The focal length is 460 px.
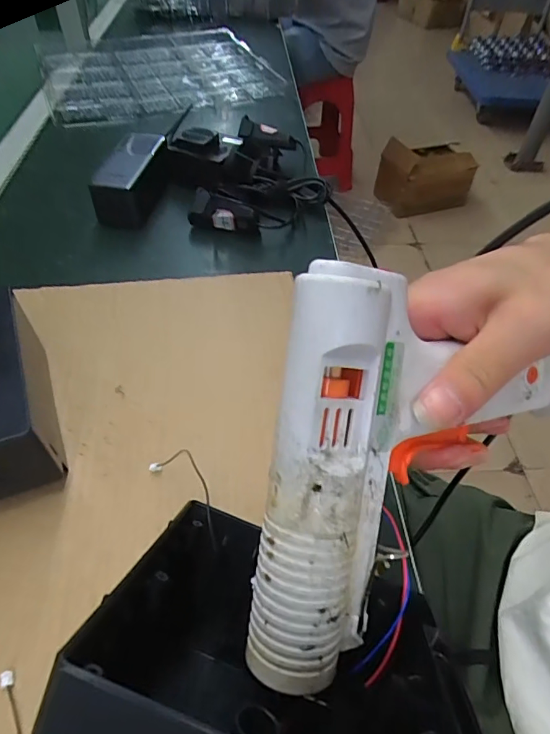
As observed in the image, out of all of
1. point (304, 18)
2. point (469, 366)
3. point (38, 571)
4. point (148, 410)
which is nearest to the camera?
point (469, 366)

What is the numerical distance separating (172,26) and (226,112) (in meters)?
0.582

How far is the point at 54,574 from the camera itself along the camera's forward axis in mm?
277

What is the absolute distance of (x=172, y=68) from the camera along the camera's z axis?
0.864 metres

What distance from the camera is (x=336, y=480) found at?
0.569 feet

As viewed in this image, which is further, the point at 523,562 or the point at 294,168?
the point at 294,168

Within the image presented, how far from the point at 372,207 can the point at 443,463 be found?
6.047 feet

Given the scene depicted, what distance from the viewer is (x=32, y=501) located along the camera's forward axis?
0.305m

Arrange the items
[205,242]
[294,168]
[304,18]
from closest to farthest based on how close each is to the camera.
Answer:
1. [205,242]
2. [294,168]
3. [304,18]

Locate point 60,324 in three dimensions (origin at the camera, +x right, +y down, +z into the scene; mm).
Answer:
(-193, -38, 413)

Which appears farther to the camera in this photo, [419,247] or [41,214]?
[419,247]

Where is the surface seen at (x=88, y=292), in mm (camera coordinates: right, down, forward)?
(-181, -72, 445)

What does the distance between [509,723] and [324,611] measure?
0.310 meters

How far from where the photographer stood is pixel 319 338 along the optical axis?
0.557ft

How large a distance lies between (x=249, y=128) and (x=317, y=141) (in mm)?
1949

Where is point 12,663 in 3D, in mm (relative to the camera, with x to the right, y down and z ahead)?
(-140, 158, 245)

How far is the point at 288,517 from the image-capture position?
0.177 m

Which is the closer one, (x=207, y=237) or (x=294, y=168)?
(x=207, y=237)

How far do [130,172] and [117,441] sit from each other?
1.040 ft

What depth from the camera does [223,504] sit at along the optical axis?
307 mm

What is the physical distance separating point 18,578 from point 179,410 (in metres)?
0.150

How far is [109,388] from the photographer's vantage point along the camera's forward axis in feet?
1.215

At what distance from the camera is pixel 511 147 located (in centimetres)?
214.6
